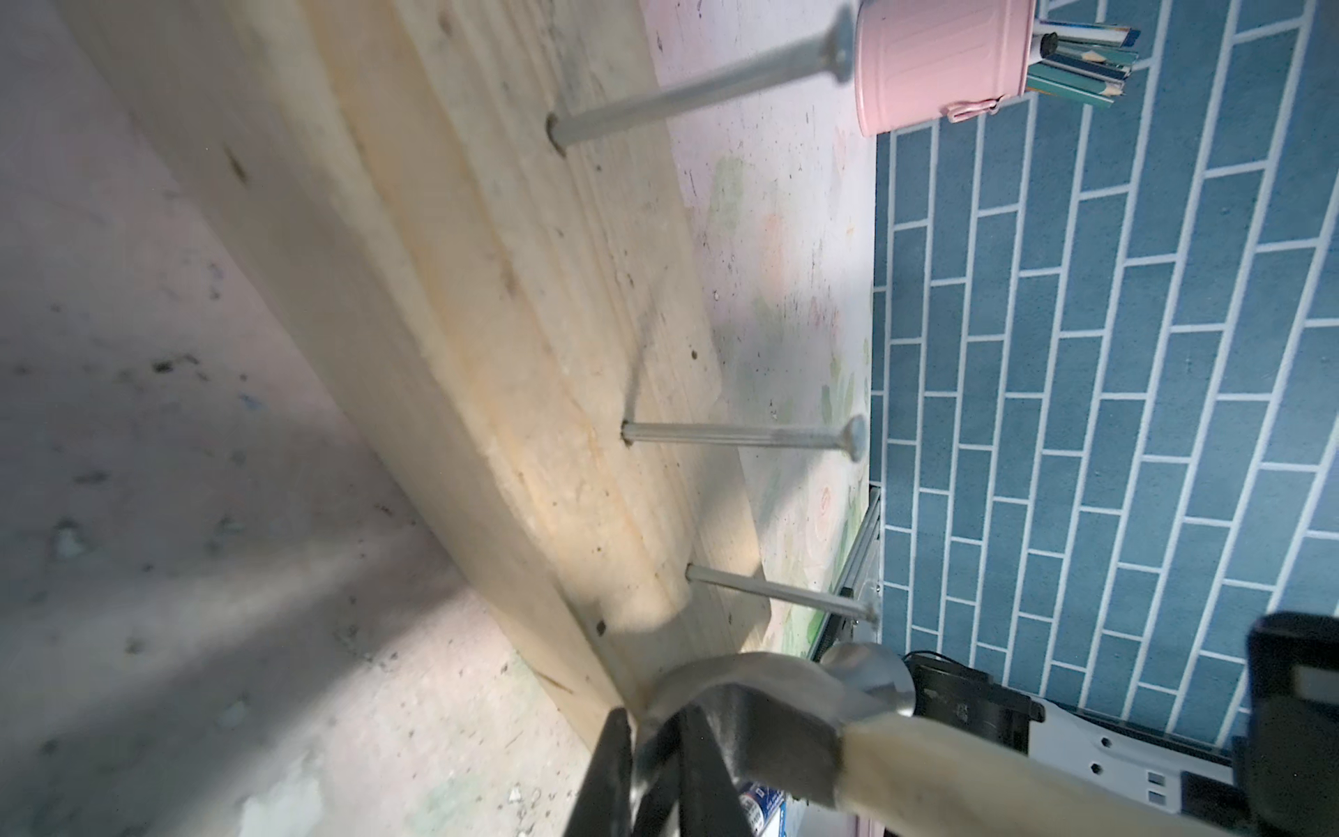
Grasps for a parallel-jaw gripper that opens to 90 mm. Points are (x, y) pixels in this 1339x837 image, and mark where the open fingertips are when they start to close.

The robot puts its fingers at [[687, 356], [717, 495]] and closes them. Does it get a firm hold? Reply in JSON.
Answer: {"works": false, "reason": "slips"}

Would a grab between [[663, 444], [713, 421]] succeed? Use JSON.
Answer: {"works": false, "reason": "too_narrow"}

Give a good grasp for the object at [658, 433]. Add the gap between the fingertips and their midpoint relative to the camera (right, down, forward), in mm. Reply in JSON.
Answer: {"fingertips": [[688, 488], [694, 375]], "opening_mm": 26, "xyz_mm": [9, -4, 118]}

